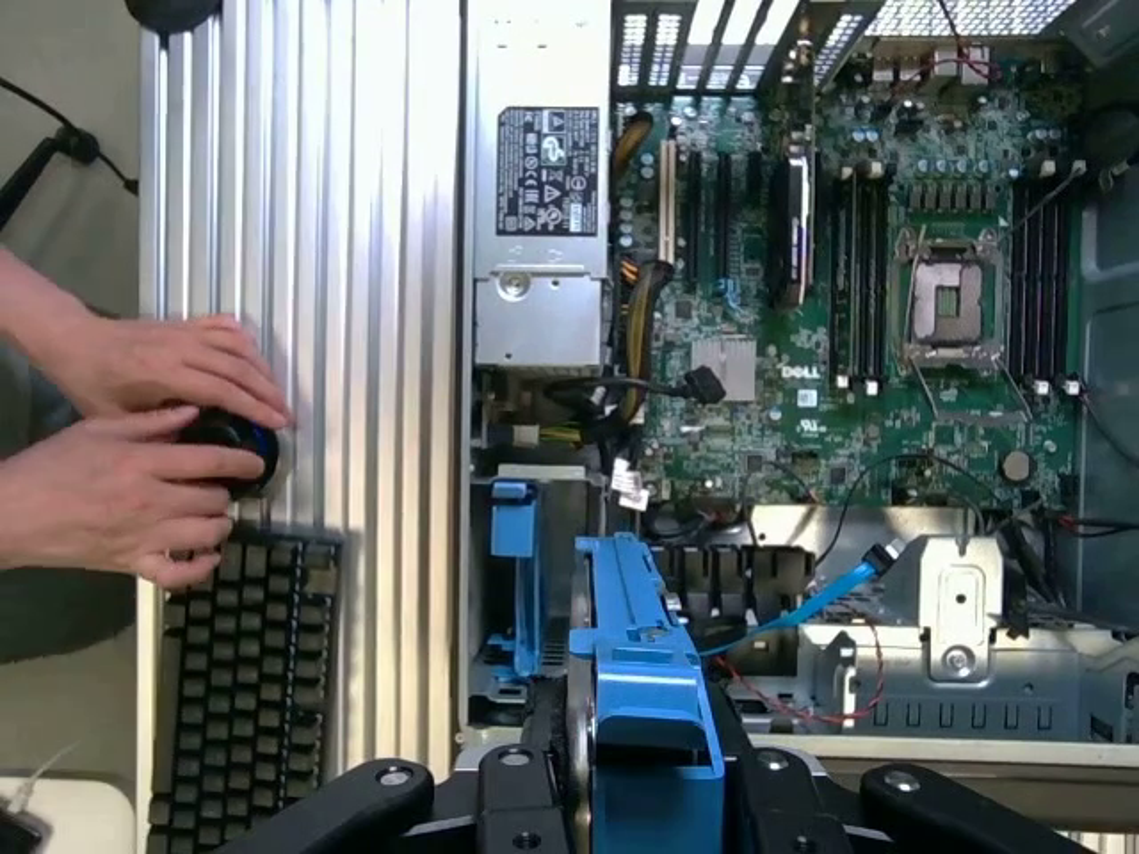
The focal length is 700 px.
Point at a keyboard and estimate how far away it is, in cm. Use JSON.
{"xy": [241, 694], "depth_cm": 49.5}
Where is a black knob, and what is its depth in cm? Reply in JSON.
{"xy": [241, 445], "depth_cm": 47.4}
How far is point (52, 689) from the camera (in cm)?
136.3
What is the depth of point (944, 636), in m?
0.412
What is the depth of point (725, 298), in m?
0.491
